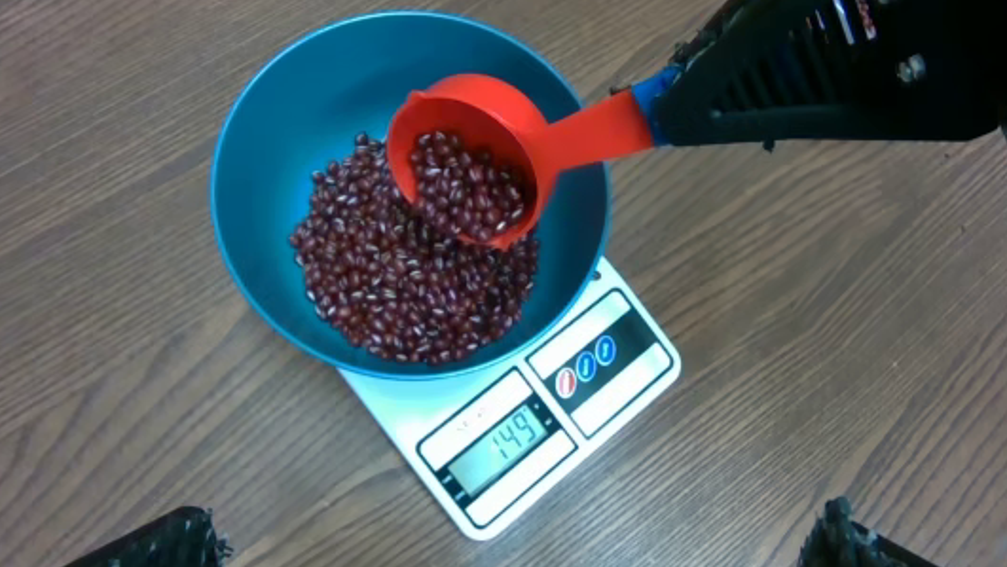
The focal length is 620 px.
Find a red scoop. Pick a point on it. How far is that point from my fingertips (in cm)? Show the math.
Where the fingertips would meet: at (514, 544), depth ~ 9.5 cm
Red scoop: at (473, 105), depth ~ 20.7 cm
Forward = object depth - fingertip depth = 20.7 - 9.5 = 11.2 cm
Right of the fingertips ~ -1.5 cm
Down from the fingertips ~ -10.8 cm
Distance = sqrt(forward**2 + right**2 + down**2) = sqrt(11.2**2 + (-1.5)**2 + (-10.8)**2) = 15.6 cm
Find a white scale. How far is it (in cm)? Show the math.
Position in the image: (499, 427)
Edge pixels: (408, 462), (632, 293)
Apparent size = sqrt((632 - 408)**2 + (462 - 293)**2) = 281 px
True size ~ 15.2 cm
Distance from the camera = focal length * true size / apparent size = 620 * 15.2 / 281 = 33.5 cm
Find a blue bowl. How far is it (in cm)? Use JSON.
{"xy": [330, 90], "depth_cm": 29.5}
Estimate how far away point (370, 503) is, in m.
0.32
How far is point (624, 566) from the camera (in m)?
0.33
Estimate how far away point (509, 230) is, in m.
0.23
